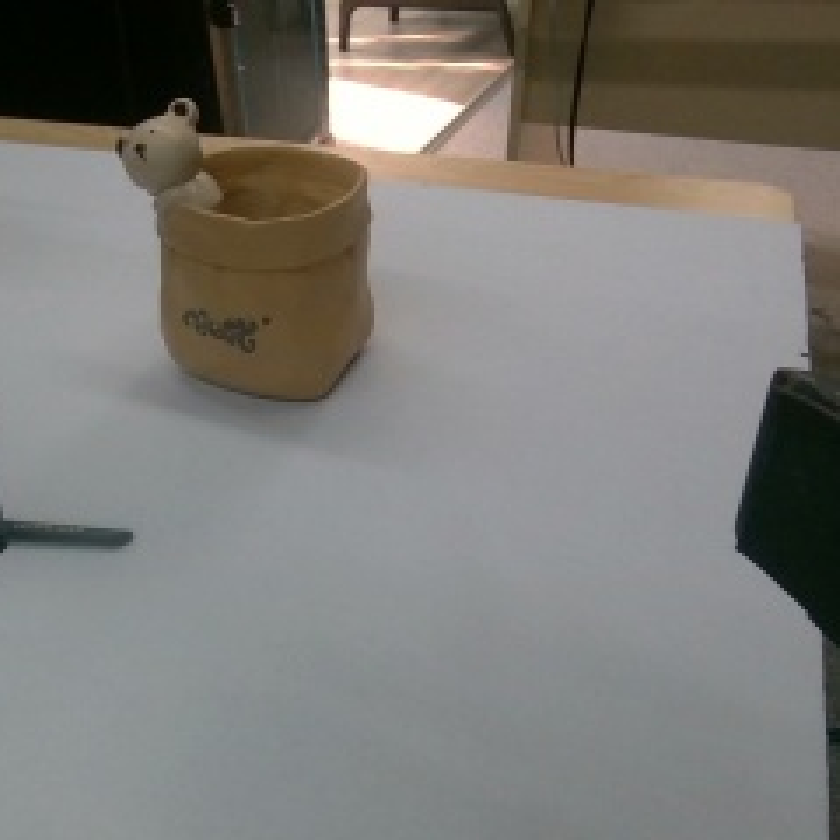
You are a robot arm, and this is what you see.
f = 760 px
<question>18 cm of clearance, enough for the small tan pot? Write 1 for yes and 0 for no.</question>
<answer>1</answer>
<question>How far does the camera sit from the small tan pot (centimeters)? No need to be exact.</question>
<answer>27</answer>
